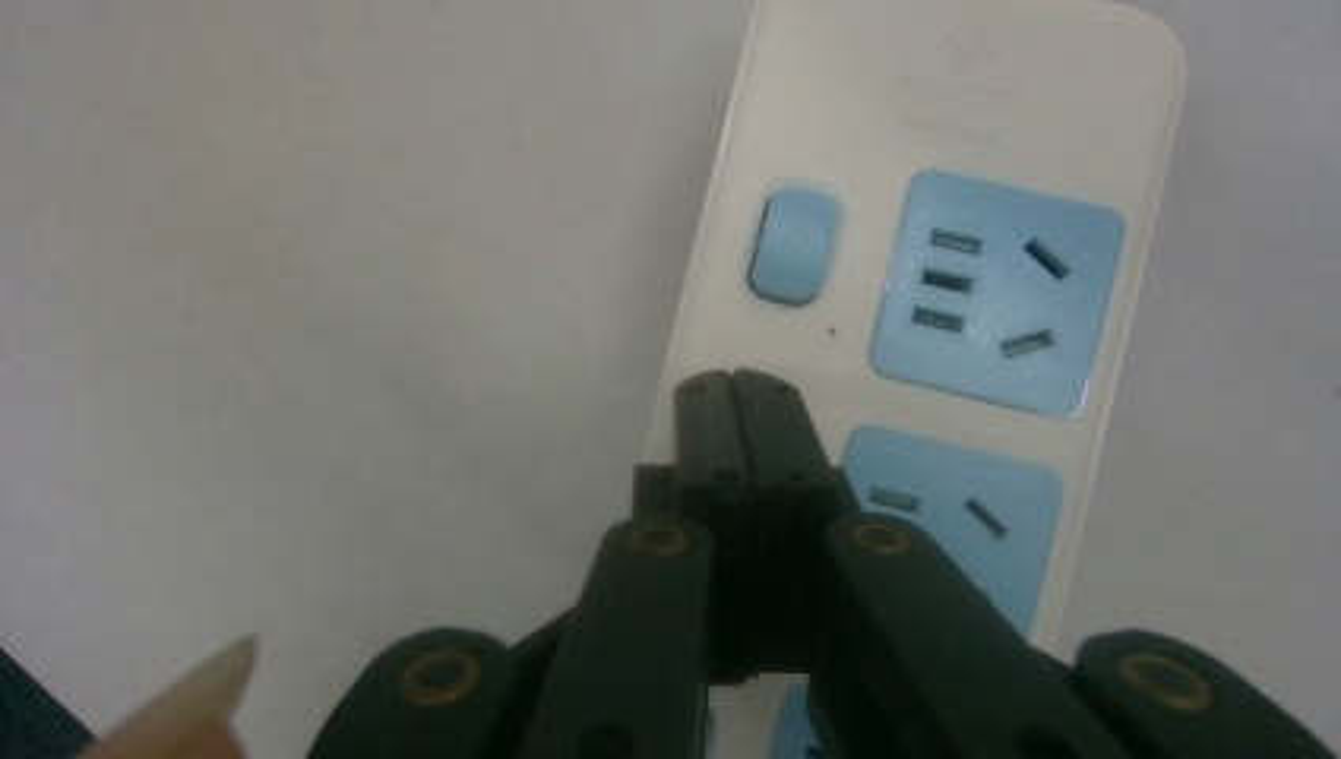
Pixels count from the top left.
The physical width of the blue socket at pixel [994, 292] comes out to 3.4 cm.
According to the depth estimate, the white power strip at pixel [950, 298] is 10.9 cm from the camera.
